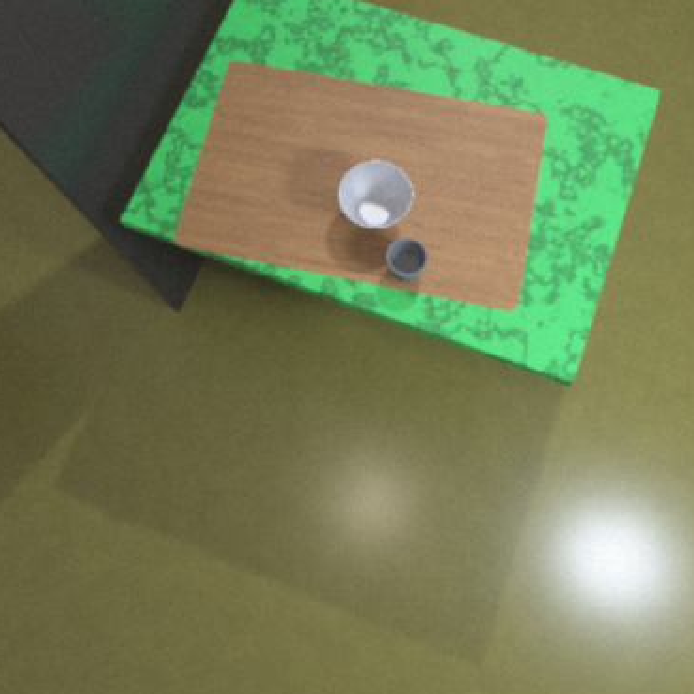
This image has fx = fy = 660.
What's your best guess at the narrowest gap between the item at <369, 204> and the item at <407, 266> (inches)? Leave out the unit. 1.1
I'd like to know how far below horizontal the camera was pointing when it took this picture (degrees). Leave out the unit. 76
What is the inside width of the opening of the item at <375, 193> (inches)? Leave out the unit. 5.1
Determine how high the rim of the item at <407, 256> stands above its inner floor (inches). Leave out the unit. 2.0
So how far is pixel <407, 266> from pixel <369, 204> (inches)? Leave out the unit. 5.6
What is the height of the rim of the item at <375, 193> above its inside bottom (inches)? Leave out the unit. 2.7
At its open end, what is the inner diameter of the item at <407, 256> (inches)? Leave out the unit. 2.6
